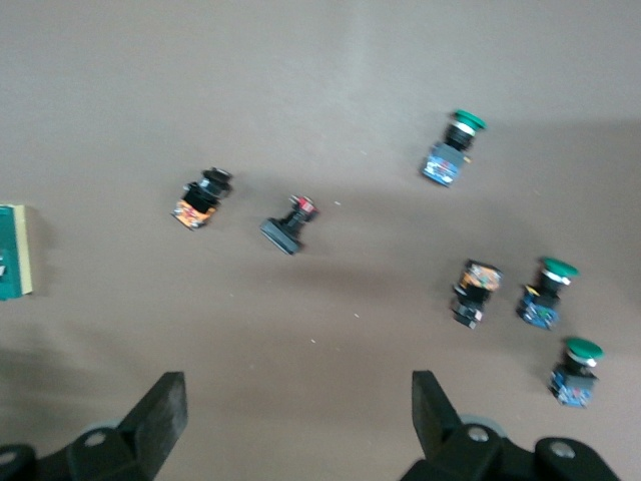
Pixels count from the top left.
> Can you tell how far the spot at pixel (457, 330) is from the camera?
About 0.487 m.
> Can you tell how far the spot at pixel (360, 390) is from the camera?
About 0.518 m.
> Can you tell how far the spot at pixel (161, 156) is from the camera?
About 0.469 m.
